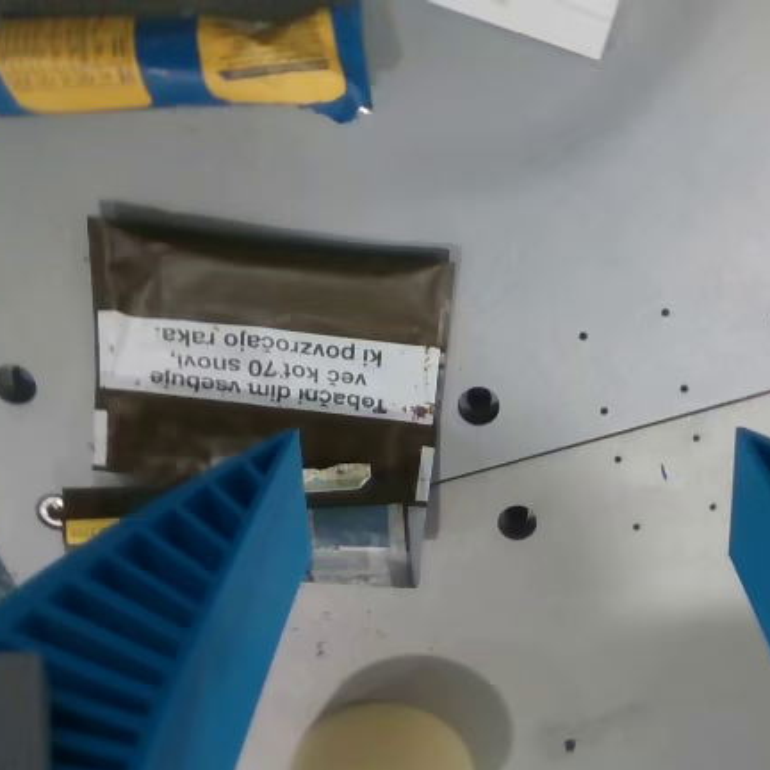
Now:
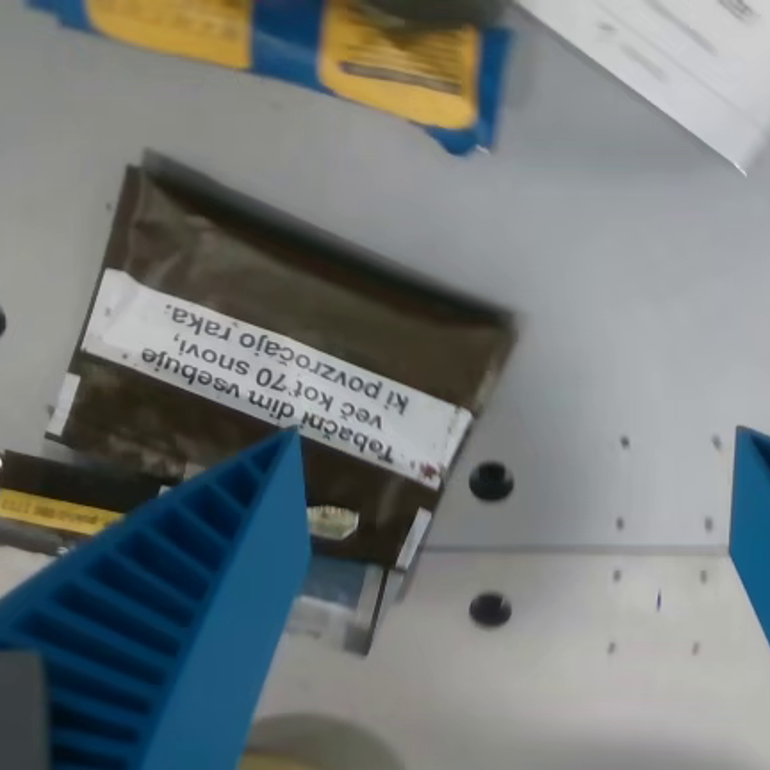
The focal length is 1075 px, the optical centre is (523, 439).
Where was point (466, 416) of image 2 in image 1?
[435, 353]
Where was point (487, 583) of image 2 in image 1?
[505, 498]
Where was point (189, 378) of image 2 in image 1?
[195, 387]
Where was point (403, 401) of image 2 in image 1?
[378, 355]
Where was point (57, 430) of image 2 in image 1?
[101, 461]
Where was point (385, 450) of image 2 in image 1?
[377, 403]
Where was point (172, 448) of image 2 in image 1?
[196, 450]
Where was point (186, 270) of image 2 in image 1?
[160, 292]
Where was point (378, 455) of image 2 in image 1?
[372, 409]
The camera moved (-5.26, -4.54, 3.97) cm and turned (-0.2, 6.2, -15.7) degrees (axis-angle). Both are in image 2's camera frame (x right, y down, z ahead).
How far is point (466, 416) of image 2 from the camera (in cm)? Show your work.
Match in image 1: (435, 353)
Lens distortion: small
Corrected for the turn = (435, 353) rotated by (0.2, -6.2, 15.7) degrees = (345, 311)
Parallax in x = 345 - 466 = -121 px
Pixels from centre = 345 - 523 = -178 px
Depth = (focal length * move right - pixels from centre * move ahead) / parallax = (1075 * (-5.26) - (-178) * 3.97) / (-121) = (-5654.5 - (-706.66)) / (-121) = -4947.84 / (-121) = 40.9 cm
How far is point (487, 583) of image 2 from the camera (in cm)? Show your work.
Match in image 1: (505, 498)
Lens distortion: small
Corrected for the turn = (505, 498) rotated by (0.2, -6.2, 15.7) degrees = (374, 472)
Parallax in x = 374 - 487 = -113 px
Pixels from centre = 374 - 523 = -149 px
Depth = (focal length * move right - pixels from centre * move ahead) / parallax = (1075 * (-5.26) - (-149) * 3.97) / (-113) = (-5654.5 - (-591.53)) / (-113) = -5062.97 / (-113) = 44.8 cm
